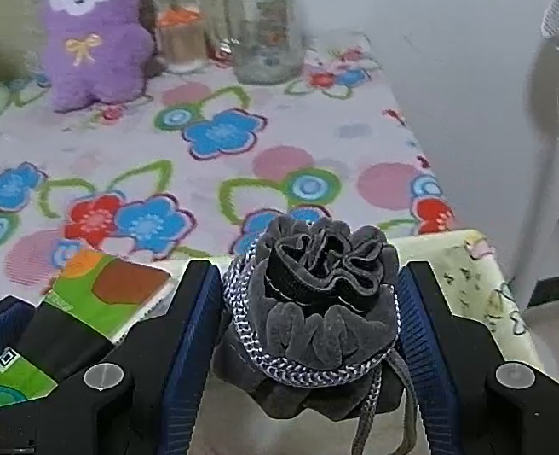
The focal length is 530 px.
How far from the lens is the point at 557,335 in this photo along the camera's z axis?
109.8 cm

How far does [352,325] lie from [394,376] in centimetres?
3.1

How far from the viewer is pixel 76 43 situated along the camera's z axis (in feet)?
1.795

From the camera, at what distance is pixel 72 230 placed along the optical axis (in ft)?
1.372

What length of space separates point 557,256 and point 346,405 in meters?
1.088

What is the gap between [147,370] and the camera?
86mm

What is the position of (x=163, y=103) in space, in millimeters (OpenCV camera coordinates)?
(-133, -137, 574)

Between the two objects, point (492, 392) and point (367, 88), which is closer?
point (492, 392)

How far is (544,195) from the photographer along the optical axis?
2.961 feet

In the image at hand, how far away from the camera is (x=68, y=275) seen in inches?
5.65

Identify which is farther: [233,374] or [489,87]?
[489,87]

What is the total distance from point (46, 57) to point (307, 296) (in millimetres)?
581

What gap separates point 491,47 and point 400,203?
0.453 meters

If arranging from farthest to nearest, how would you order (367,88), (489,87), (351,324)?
1. (489,87)
2. (367,88)
3. (351,324)

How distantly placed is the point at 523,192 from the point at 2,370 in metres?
0.937

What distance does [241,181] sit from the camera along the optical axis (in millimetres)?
444

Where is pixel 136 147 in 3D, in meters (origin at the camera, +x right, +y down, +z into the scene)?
(-0.143, -0.077, 0.507)

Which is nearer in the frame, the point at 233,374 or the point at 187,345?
the point at 187,345

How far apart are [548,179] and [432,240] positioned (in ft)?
2.569

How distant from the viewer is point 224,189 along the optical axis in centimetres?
43.9

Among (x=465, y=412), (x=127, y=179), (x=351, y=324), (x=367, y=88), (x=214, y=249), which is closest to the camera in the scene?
(x=465, y=412)

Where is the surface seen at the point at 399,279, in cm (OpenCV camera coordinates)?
(2.7, 1.2, 11.6)

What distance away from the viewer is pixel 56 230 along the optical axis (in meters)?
0.419
